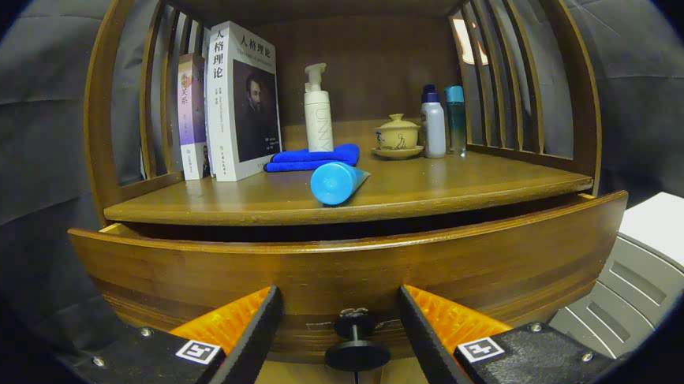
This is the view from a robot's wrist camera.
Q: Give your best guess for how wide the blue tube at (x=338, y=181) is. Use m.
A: around 0.03 meters
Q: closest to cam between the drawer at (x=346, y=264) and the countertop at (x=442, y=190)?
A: the drawer
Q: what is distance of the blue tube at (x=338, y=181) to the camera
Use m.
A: around 0.18 meters
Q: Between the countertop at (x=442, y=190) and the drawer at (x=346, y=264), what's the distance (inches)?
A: around 5 inches
